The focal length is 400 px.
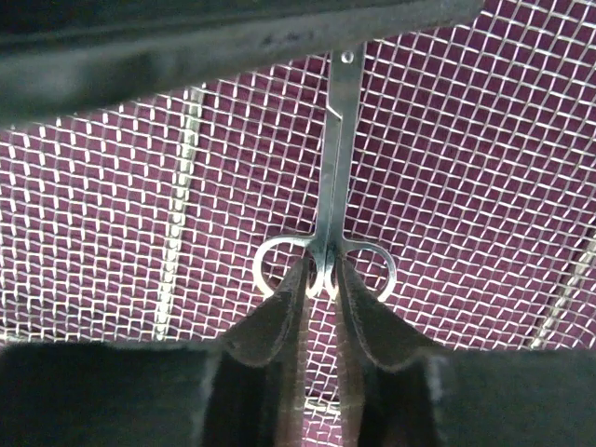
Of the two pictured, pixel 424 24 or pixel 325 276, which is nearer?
pixel 424 24

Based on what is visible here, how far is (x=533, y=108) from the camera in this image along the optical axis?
0.420ft

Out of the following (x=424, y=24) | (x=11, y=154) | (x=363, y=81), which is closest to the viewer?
(x=424, y=24)

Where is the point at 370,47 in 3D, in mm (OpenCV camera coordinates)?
(23, -56, 126)

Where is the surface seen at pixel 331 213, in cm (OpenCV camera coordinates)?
(1.3, -0.4, 14.7)

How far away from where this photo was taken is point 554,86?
125 millimetres

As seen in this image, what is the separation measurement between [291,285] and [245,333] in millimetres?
34

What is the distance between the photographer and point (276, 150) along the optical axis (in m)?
0.141

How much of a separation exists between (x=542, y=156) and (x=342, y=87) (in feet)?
0.243

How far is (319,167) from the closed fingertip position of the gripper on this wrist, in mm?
38

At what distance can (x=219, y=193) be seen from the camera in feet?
0.489

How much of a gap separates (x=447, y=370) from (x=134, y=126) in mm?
137

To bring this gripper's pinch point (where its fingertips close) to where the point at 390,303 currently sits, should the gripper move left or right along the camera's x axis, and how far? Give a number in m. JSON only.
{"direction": "right", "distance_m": 0.028}

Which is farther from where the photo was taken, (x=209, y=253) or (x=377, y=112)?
(x=209, y=253)

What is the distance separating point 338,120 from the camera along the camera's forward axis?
134 mm

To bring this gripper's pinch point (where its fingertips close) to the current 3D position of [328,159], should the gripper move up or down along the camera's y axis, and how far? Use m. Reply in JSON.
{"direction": "up", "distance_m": 0.039}

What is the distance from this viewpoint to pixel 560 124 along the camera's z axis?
0.424 feet

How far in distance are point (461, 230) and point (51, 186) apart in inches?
6.03

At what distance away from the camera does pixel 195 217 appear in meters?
0.153

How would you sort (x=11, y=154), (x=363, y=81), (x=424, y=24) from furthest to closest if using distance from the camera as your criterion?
(x=11, y=154) → (x=363, y=81) → (x=424, y=24)

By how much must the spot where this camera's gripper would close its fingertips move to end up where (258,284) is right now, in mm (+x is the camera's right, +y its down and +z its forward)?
(-25, 7, 12)

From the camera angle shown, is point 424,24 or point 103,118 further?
point 103,118

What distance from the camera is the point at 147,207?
153 millimetres

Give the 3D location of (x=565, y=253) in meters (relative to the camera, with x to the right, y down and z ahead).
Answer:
(0.103, 0.012, 0.146)

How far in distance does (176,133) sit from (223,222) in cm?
3.6

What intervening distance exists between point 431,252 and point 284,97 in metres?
0.079

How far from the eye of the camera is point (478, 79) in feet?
0.415
